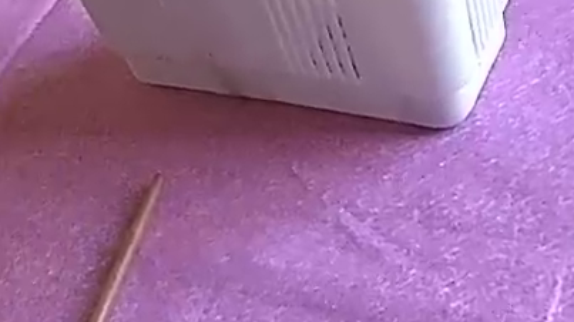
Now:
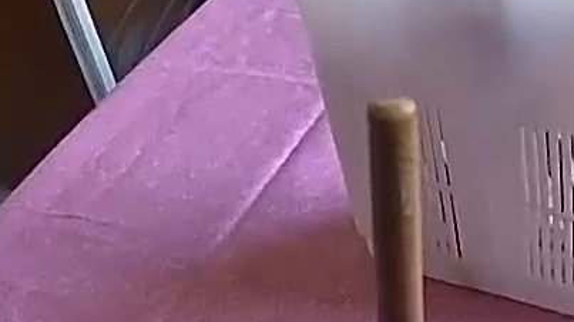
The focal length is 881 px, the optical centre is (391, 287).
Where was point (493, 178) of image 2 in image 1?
out of view
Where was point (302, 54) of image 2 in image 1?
out of view
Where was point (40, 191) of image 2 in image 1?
out of view
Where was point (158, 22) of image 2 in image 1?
out of view
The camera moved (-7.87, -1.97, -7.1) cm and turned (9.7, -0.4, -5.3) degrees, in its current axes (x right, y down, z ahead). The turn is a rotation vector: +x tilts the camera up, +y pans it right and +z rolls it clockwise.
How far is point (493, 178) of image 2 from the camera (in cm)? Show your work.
Match in image 1: out of view, so can't triangulate
Depth ≈ 31.3 cm
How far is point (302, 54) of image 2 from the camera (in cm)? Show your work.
Match in image 1: out of view, so can't triangulate
Depth ≈ 52.6 cm
